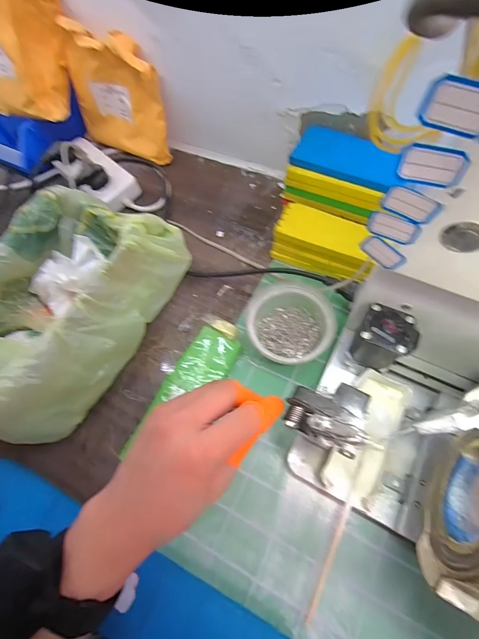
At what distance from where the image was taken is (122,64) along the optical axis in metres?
0.443

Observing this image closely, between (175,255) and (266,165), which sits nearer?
(175,255)

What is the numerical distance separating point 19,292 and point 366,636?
0.506 m

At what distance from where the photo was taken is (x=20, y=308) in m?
0.369

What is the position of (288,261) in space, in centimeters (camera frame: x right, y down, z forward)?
(6.9, -8.2, 44.7)

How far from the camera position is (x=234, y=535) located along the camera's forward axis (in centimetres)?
31.8

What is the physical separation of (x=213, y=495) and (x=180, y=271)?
0.904 feet

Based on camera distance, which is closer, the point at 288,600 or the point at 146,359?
the point at 288,600

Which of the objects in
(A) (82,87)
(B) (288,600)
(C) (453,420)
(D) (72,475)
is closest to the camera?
(C) (453,420)

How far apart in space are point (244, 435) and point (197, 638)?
209 millimetres

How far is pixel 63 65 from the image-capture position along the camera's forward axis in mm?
489

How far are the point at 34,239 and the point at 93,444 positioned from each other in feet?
0.830

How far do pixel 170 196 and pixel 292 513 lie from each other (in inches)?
18.48

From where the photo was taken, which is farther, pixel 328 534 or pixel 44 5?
pixel 44 5

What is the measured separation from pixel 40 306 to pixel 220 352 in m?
0.229

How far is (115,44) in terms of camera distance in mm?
427

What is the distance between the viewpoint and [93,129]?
1.871 feet

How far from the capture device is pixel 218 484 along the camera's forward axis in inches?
8.90

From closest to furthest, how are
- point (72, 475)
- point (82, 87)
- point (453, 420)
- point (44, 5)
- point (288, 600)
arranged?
point (453, 420) < point (288, 600) < point (72, 475) < point (44, 5) < point (82, 87)

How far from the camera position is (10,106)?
1.640 feet

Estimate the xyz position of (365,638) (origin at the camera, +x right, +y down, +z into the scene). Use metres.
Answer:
(0.111, 0.280, 0.277)

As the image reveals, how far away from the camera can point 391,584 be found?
28.7 centimetres

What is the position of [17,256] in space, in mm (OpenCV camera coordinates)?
(-258, -73, 368)
